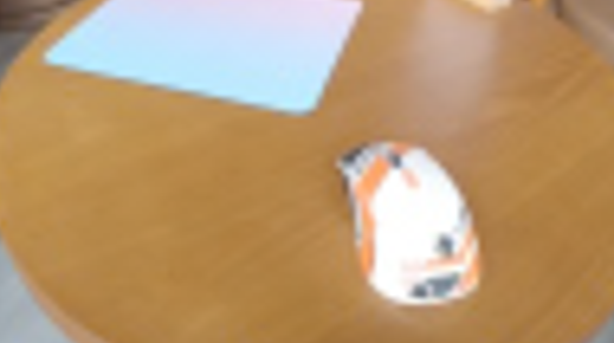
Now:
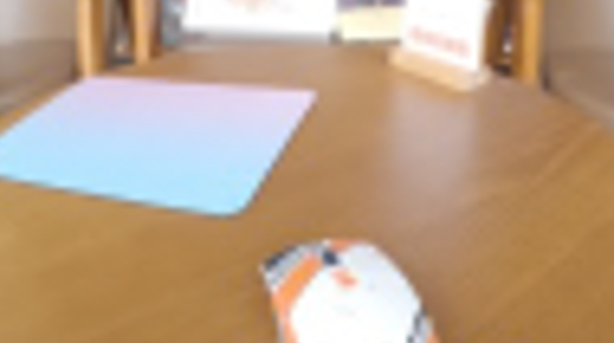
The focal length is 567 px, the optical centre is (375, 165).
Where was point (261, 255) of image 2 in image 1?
[337, 151]
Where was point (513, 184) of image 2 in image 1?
[527, 105]
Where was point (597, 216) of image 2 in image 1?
[592, 142]
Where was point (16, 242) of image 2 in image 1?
[115, 134]
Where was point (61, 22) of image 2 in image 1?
out of view
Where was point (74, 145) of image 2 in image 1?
[149, 41]
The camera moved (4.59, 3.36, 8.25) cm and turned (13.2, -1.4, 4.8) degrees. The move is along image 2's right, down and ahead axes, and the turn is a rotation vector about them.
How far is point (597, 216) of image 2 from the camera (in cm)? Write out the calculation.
In image 1: (592, 142)
Lens distortion: too large to triangulate
Estimated depth ~ 36.0 cm
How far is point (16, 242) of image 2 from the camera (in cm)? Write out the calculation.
In image 1: (115, 134)
Lens distortion: too large to triangulate
Estimated depth ~ 30.2 cm
